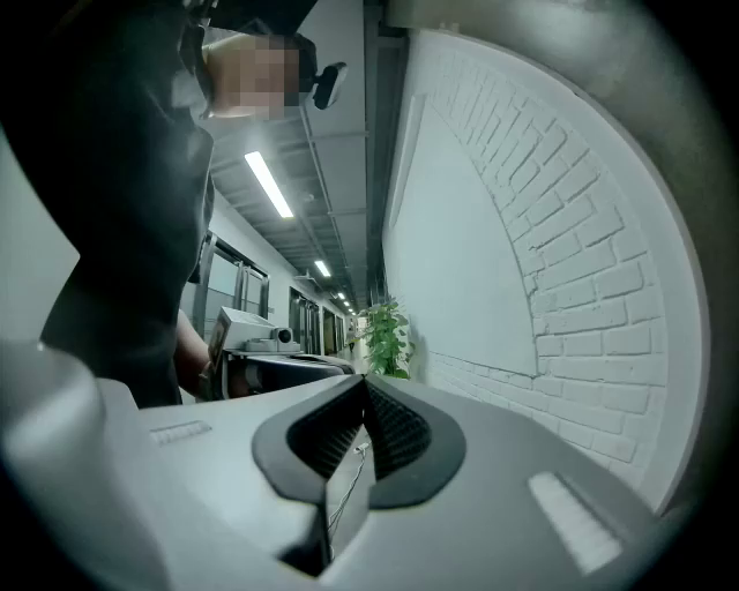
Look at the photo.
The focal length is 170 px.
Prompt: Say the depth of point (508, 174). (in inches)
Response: 19.2in

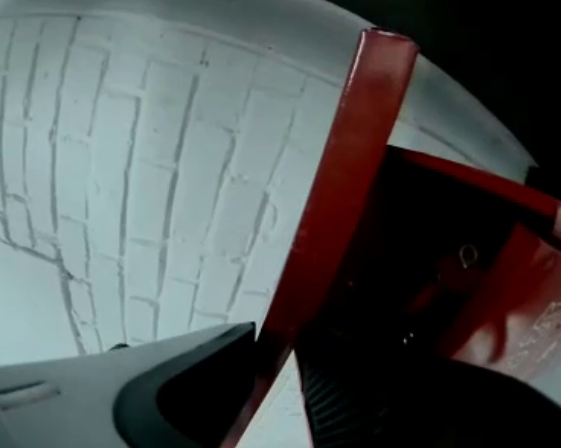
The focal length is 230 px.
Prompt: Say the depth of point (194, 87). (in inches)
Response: 7.3in

